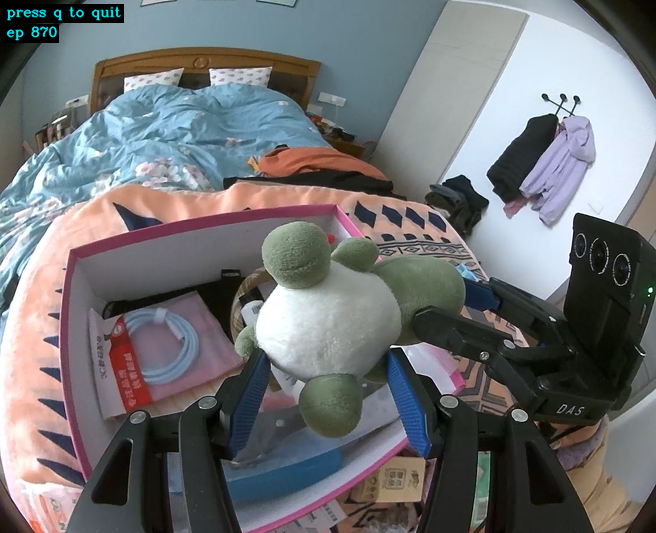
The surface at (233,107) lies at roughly 110 centimeters from the camera.
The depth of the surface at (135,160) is 53 centimeters.
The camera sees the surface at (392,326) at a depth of 11 centimeters.
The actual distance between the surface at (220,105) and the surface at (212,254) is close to 140 centimeters.
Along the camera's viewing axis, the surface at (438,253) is 52 centimeters out.
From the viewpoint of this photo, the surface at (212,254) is 25 centimeters away.
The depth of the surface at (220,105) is 107 centimeters.
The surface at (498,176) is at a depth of 118 centimeters.
